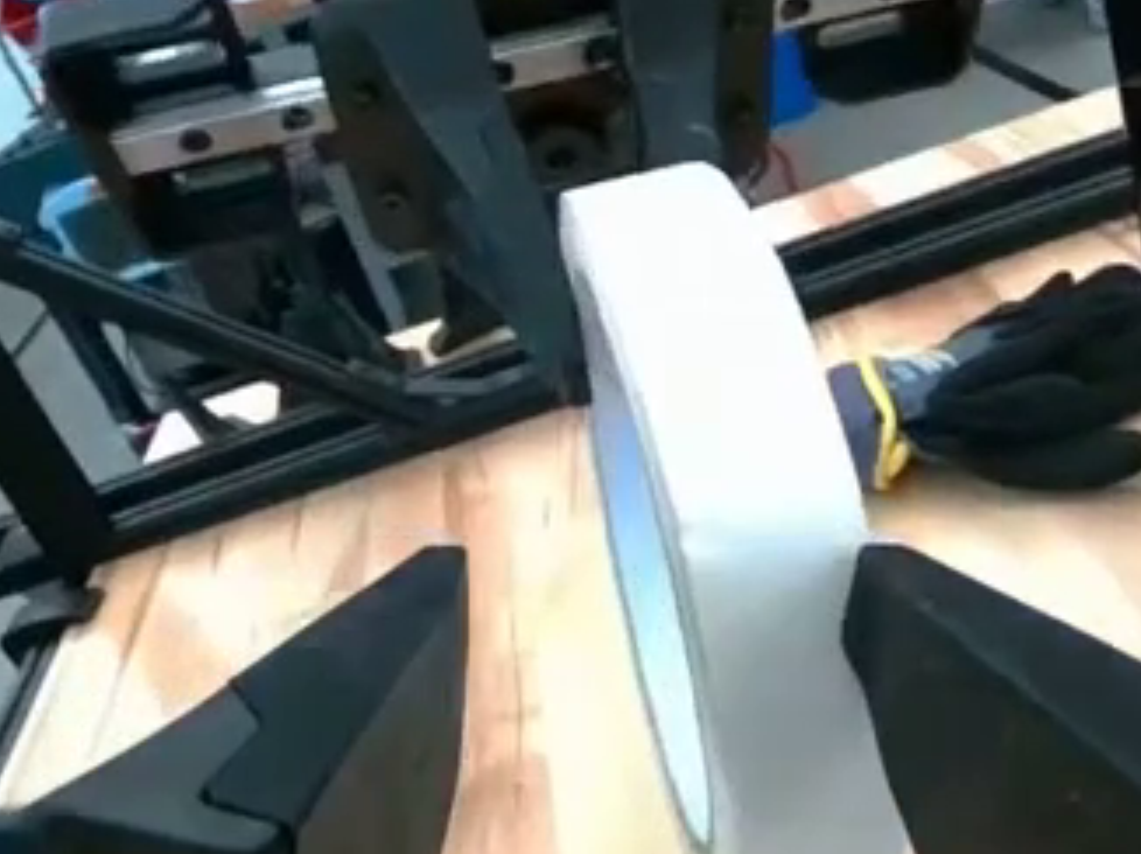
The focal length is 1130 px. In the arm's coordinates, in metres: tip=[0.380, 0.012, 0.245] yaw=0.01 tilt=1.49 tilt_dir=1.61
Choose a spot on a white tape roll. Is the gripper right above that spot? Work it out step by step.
White tape roll: pixel (729, 481)
Spot straight below the gripper: (669, 588)
Gap right in the picture ≈ 0.009 m
Gap up in the picture ≈ 0.004 m
Picture right, in the arm's axes = (cos(yaw), sin(yaw)) = (cos(0.01), sin(0.01)) = (1.000, 0.010)
Picture up, in the arm's axes = (-sin(yaw), cos(yaw)) = (-0.010, 1.000)
Move = gap right × picture right + gap up × picture up = 0.009 × (1.000, 0.010) + 0.004 × (-0.010, 1.000) = (0.009, 0.004) m
New position = tip + move = (0.380, 0.012) + (0.009, 0.004) = (0.389, 0.016) m
Length of the move = √(0.009² + 0.004²) = 0.010 m
Lined up (within 0.02 m)? 0.010 < 0.02, so yes
